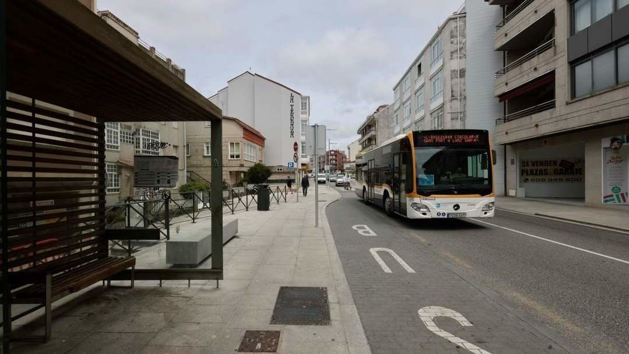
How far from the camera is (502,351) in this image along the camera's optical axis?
124 inches

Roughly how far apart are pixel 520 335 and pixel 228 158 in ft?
112

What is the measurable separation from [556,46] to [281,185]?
99.7 feet

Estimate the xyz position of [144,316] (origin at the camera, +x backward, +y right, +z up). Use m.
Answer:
(-3.84, -1.96, -1.61)

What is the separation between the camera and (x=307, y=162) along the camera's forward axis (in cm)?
6588

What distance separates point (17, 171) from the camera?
3373 millimetres

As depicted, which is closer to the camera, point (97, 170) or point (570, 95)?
point (97, 170)

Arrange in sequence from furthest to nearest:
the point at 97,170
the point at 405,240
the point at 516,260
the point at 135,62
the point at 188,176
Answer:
1. the point at 188,176
2. the point at 405,240
3. the point at 516,260
4. the point at 97,170
5. the point at 135,62

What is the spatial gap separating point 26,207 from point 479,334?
4.94 metres

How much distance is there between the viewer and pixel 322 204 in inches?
767

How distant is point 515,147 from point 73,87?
87.4 ft

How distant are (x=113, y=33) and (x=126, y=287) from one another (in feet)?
12.0

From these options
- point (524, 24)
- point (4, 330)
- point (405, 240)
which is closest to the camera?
point (4, 330)

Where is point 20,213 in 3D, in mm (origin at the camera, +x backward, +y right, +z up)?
(-3395, -2998, -369)

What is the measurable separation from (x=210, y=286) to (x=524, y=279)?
4.98 m

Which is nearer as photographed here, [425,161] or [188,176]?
[425,161]

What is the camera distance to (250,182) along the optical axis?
35156 mm

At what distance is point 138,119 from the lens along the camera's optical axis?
5.07 metres

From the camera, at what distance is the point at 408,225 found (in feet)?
36.4

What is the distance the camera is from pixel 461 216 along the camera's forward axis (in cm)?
962

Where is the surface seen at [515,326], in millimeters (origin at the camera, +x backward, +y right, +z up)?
(-3693, 2226, -1657)

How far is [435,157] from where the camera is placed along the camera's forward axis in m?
9.94

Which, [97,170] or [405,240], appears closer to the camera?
[97,170]
